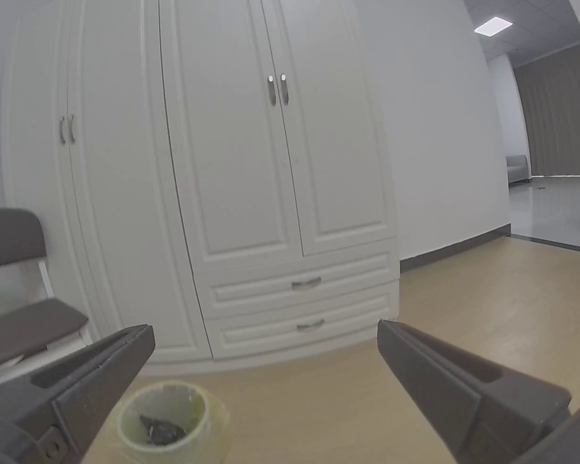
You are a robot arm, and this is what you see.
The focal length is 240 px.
Looking at this photo, what's the depth of the point at [162, 138]?
Answer:
718 millimetres
Report the depth value at the point at [376, 247].
Answer:
951 millimetres
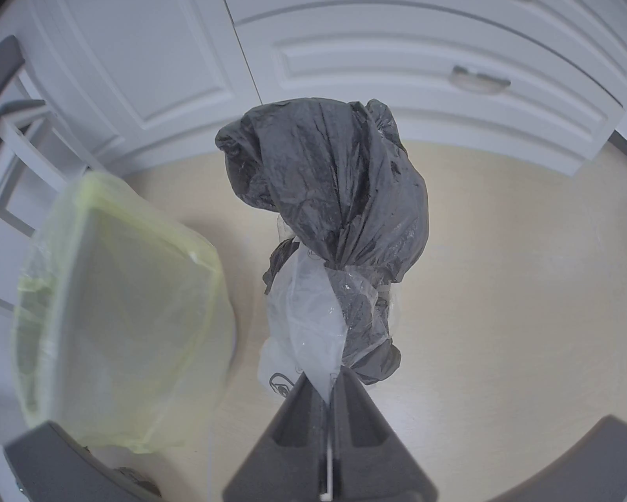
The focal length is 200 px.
Looking at this photo, what's the depth of the point at [157, 166]?
Answer:
541 millimetres
Report the depth value at the point at [442, 176].
Answer:
332 millimetres
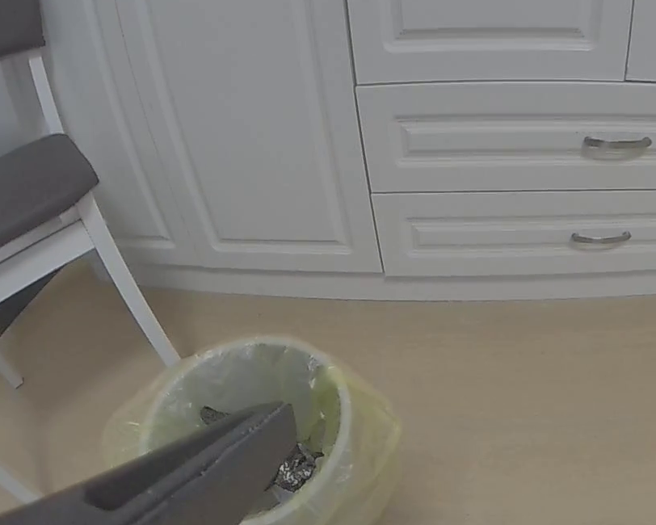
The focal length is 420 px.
Looking at this photo, what's the depth of the point at [485, 270]?
Answer:
734 millimetres
Report the depth value at the point at [422, 124].
Answer:
592 millimetres
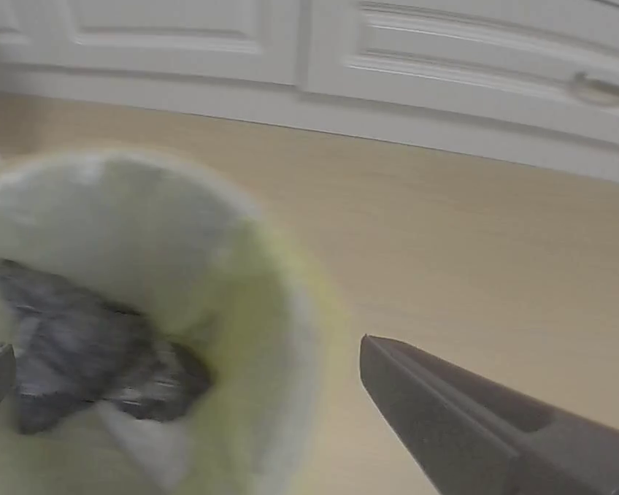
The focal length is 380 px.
Looking at this photo, what's the depth of the point at [224, 266]?
Answer:
194 millimetres
Report the depth value at the point at [85, 87].
Answer:
524 millimetres
